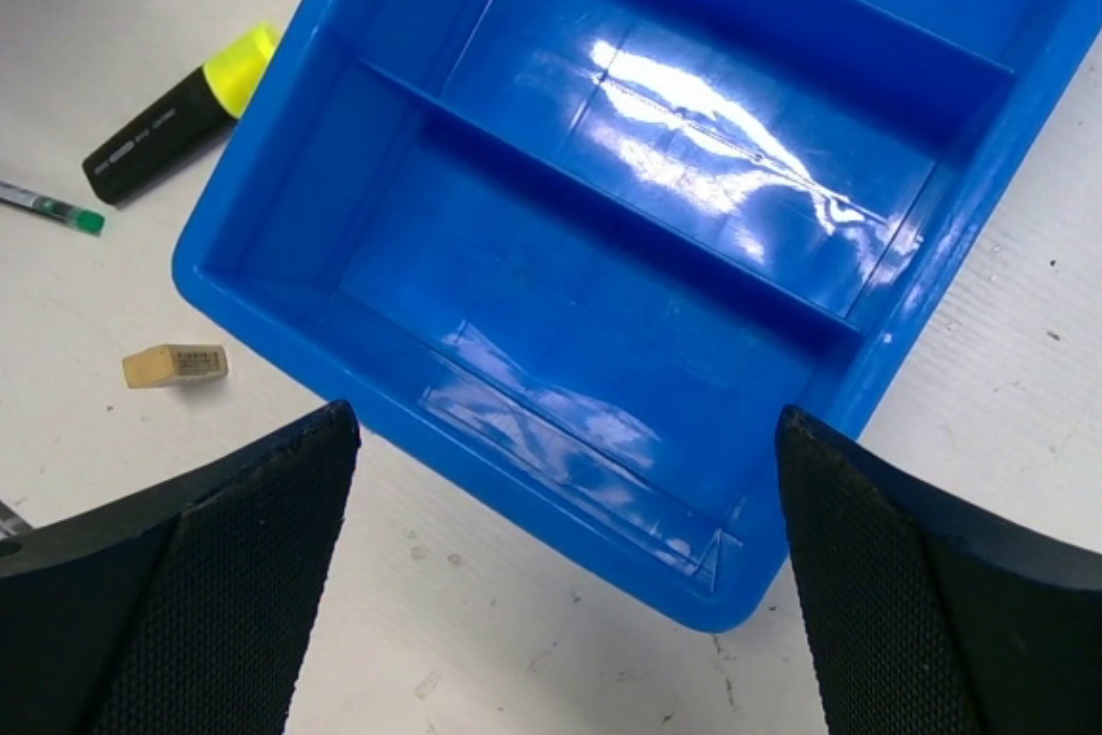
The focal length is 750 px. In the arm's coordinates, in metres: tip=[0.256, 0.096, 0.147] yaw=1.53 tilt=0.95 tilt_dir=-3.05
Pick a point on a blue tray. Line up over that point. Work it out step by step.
Blue tray: pixel (615, 163)
Going straight down, the gripper lands at: (645, 402)
Offset right in the picture ≈ -0.012 m
Offset up in the picture ≈ 0.090 m
Picture right, in the arm's axes = (cos(yaw), sin(yaw)) = (cos(1.53), sin(1.53)) = (0.041, 0.999)
Picture up, in the arm's axes = (-sin(yaw), cos(yaw)) = (-0.999, 0.041)
Move = offset right × picture right + offset up × picture up = -0.012 × (0.041, 0.999) + 0.090 × (-0.999, 0.041) = (-0.090, -0.008) m
Goal = tip + move = (0.256, 0.096) + (-0.090, -0.008) = (0.166, 0.088) m
Length of the move = √((-0.090)² + (-0.008)²) = 0.090 m
Already lined up (within 0.02 m)? 0.090 ≥ 0.02, so no
